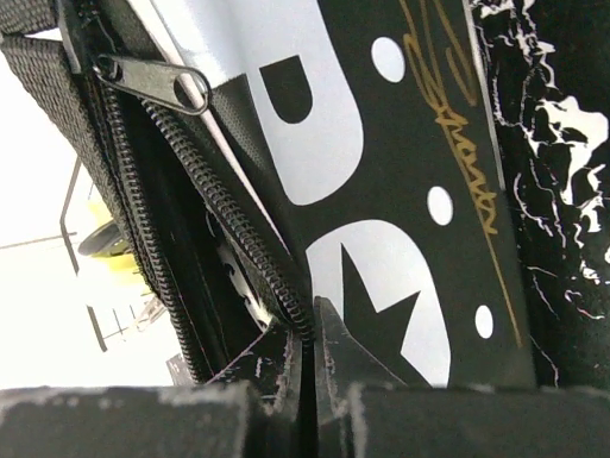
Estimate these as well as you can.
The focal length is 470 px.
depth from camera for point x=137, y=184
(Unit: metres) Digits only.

0.110

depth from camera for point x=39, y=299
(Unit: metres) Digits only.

0.879

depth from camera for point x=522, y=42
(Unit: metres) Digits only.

0.256

